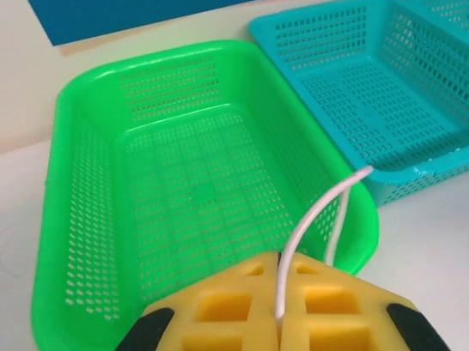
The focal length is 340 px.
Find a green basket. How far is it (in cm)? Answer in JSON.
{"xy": [190, 158], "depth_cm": 44.7}
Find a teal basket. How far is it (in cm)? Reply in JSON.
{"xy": [413, 104], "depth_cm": 51.6}
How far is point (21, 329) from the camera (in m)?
0.311
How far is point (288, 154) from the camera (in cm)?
40.0
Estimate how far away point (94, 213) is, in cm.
33.6
